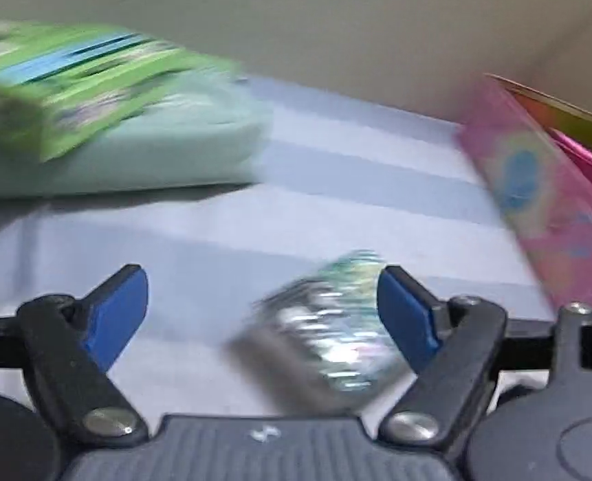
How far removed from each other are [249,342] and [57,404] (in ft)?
0.472

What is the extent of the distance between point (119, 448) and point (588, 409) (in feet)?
0.218

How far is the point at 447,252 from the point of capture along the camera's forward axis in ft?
1.027

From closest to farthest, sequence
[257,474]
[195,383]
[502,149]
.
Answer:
1. [257,474]
2. [195,383]
3. [502,149]

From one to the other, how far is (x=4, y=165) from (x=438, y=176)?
30.6 centimetres

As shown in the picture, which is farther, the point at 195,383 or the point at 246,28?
the point at 246,28

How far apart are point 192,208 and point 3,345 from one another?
0.181 metres

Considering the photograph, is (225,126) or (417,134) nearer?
(225,126)

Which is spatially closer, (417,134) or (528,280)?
(528,280)

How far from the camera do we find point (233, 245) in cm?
25.3

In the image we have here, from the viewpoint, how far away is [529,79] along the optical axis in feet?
1.674

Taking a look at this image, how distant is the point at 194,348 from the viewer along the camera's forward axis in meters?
0.199

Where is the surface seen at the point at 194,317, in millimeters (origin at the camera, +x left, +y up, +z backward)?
(42, -33, -211)

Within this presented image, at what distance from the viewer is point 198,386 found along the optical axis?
185mm

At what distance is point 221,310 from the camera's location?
21.9cm

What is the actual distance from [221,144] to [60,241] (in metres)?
0.097

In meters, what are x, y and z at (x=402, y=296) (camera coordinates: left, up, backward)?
(-0.025, -0.014, -0.121)

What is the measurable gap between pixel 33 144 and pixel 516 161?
334 millimetres

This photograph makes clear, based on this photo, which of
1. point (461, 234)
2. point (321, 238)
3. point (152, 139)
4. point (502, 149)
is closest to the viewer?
point (152, 139)

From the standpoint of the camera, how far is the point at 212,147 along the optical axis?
25.6 cm

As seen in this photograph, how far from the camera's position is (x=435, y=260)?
11.90 inches

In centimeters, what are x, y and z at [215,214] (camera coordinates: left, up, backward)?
(4.2, 1.3, -26.7)

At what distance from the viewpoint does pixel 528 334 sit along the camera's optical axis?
94mm
